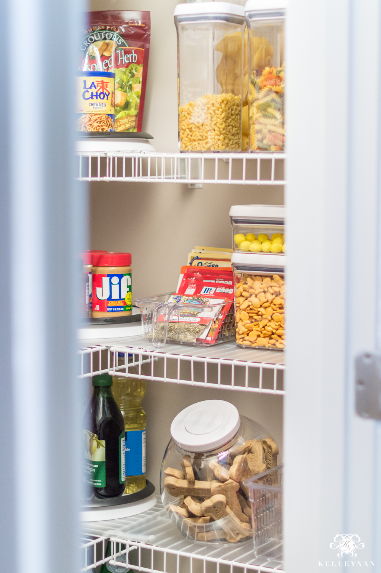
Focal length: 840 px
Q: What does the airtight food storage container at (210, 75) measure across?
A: 0.10 m
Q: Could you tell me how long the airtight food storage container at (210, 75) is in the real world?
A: 0.24 m
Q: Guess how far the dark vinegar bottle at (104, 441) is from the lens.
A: 1.50 m
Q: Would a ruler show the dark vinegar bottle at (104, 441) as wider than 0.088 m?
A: Nope
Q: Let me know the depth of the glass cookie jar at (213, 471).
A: 1.38 m
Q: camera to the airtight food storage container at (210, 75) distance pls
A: 1.38 m
